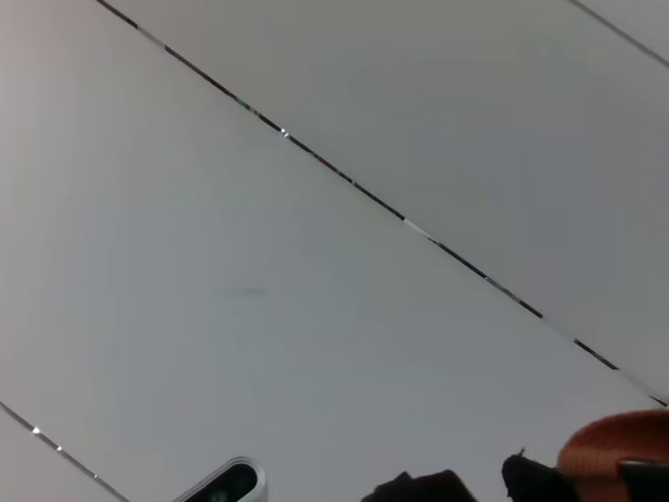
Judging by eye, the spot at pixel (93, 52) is 81 cm from the camera.
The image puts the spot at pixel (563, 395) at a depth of 78 cm.
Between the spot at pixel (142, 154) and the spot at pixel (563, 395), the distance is 50 cm.
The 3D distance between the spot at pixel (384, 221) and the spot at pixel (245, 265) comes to 15 cm.
